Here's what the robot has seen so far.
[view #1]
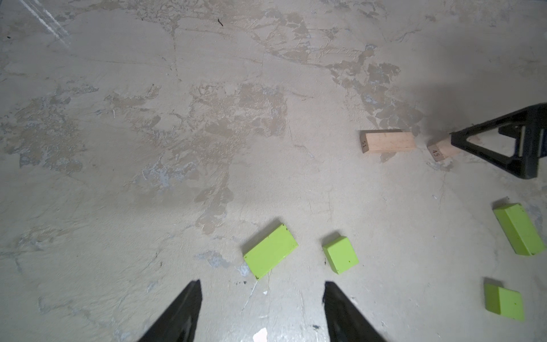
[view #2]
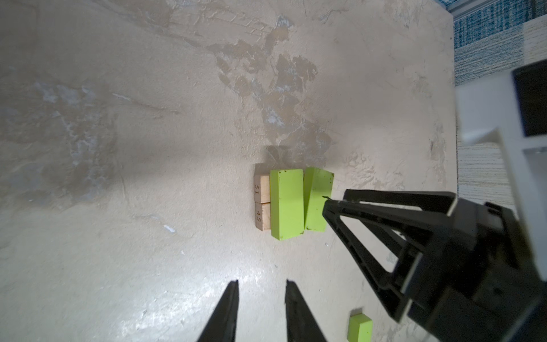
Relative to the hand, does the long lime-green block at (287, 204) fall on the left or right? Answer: Right
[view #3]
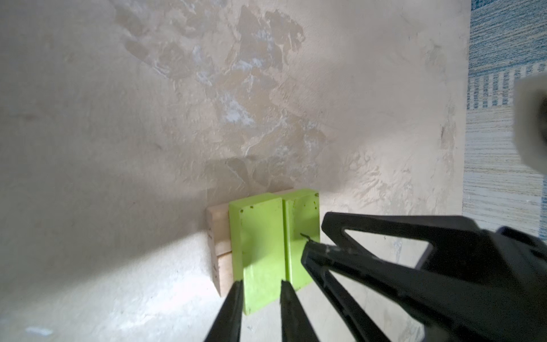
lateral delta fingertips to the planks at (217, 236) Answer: 0.026 m left
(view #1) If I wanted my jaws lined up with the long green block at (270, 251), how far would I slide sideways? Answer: 0.011 m right
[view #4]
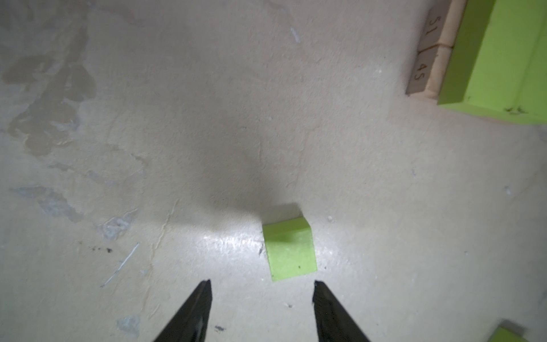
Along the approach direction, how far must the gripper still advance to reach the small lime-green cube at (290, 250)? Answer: 0.024 m
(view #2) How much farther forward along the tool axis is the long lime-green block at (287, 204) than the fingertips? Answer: 0.083 m
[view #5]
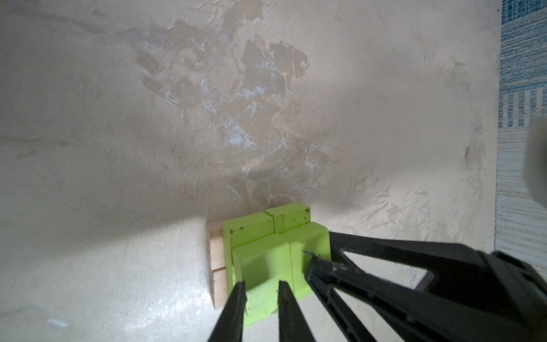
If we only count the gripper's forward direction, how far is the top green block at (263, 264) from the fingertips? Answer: 0.009 m
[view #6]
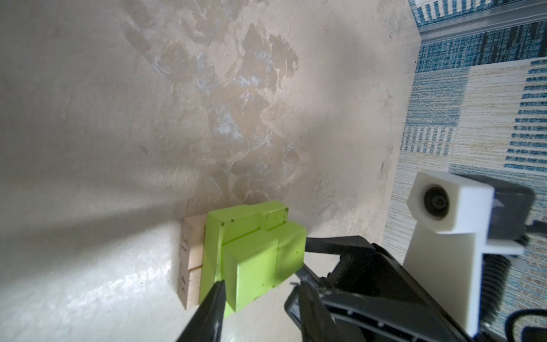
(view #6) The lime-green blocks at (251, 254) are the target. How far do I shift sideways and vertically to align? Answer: 0.005 m left; 0.002 m up
